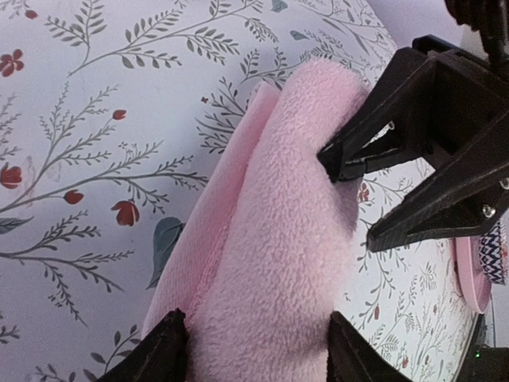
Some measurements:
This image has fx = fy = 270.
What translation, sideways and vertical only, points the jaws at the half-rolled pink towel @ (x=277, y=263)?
0.8 centimetres right, then 3.0 centimetres up

